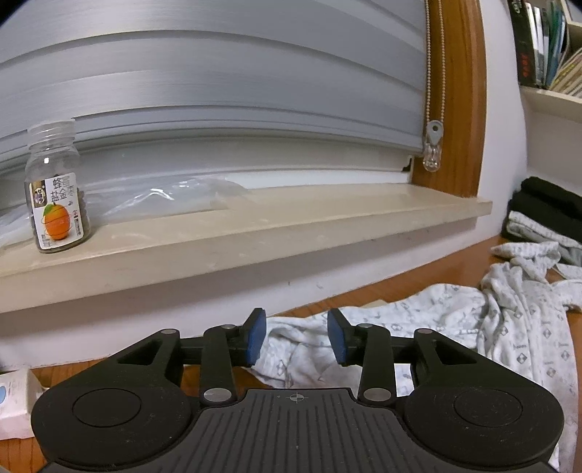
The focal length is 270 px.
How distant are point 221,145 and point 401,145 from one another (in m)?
0.28

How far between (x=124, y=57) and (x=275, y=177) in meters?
0.23

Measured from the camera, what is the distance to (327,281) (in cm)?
30.3

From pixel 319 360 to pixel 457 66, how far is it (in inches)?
19.36

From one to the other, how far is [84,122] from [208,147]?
137mm

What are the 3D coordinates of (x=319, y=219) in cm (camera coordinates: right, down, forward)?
(2.0, -2.3, 21.8)

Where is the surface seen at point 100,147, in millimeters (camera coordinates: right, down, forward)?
(-181, -93, 188)

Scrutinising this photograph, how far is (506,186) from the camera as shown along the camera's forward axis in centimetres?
57.1

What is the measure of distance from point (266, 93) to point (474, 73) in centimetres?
36.6

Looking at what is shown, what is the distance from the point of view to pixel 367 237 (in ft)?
0.83

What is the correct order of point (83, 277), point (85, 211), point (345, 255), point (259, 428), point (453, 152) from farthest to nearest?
point (453, 152) → point (345, 255) → point (85, 211) → point (83, 277) → point (259, 428)

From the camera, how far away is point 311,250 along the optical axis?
21.9cm

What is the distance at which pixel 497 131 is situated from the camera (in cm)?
45.9

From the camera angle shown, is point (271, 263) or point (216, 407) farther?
point (271, 263)

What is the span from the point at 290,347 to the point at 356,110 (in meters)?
0.30

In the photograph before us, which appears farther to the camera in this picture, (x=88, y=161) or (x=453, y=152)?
(x=453, y=152)

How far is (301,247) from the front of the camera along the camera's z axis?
0.21 m

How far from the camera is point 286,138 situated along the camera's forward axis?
30.4 centimetres

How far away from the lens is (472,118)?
342 mm

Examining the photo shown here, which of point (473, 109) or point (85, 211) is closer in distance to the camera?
point (85, 211)

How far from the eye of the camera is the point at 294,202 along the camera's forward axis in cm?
26.6

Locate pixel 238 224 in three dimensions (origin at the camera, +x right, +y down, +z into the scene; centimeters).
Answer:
(-4.3, -1.8, 19.6)

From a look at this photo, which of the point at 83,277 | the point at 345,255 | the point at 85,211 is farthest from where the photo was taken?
the point at 345,255
